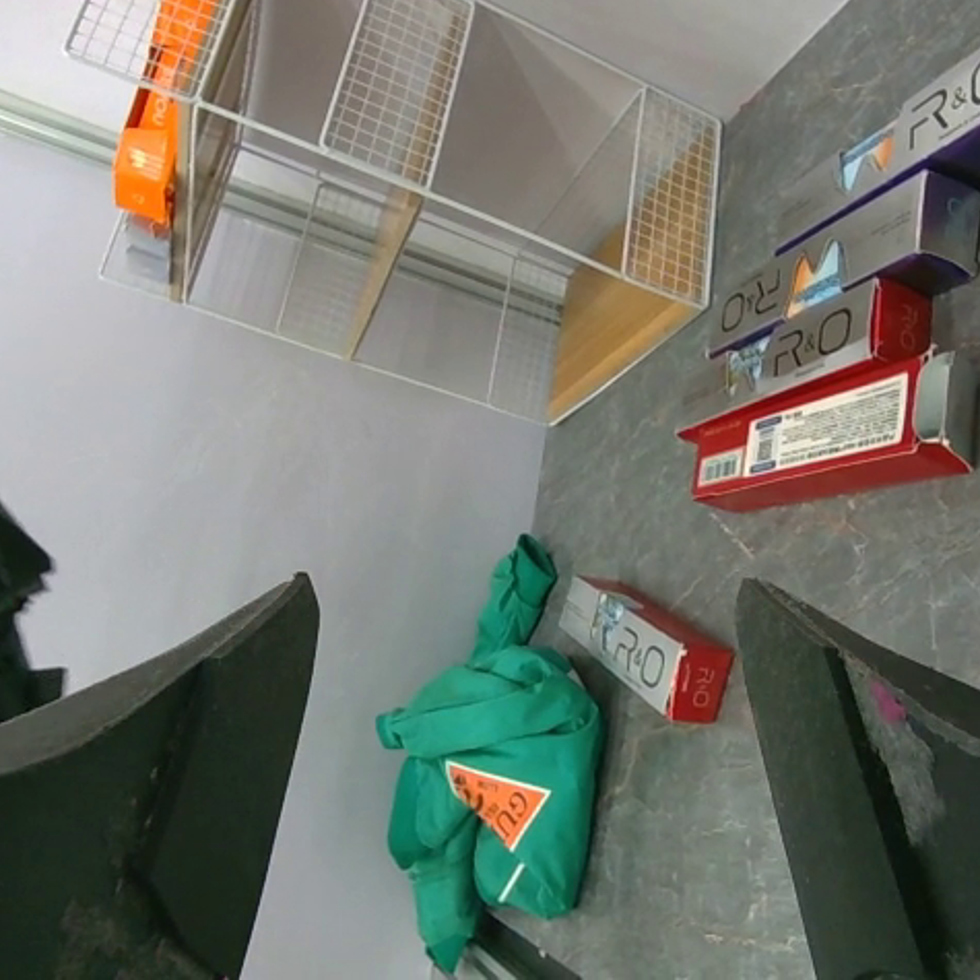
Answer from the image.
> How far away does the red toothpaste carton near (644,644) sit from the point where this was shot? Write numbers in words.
fifty-four centimetres
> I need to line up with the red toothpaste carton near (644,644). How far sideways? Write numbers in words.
eight centimetres to the right
